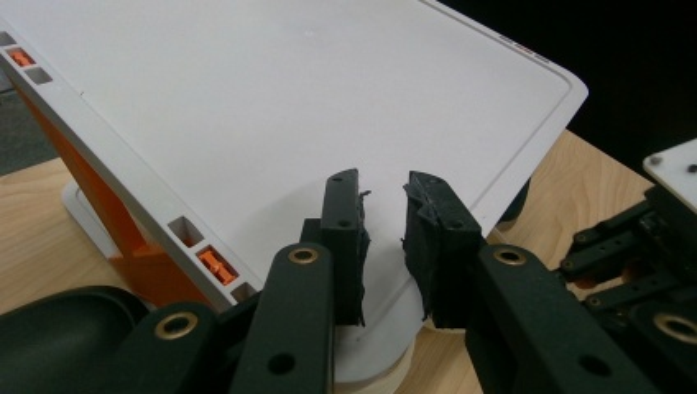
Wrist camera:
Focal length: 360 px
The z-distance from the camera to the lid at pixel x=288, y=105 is 14.3 cm.
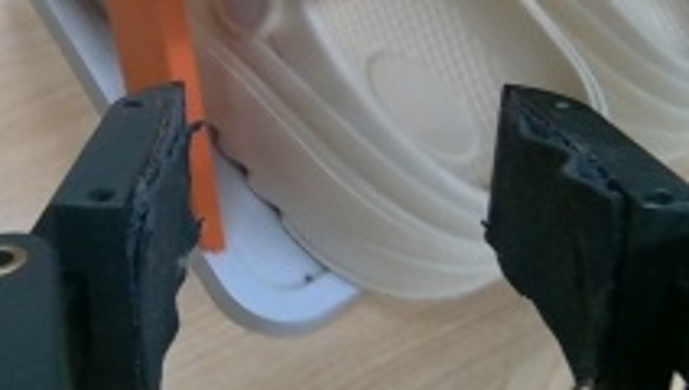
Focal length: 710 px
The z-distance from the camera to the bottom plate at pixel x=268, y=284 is 19.9 cm.
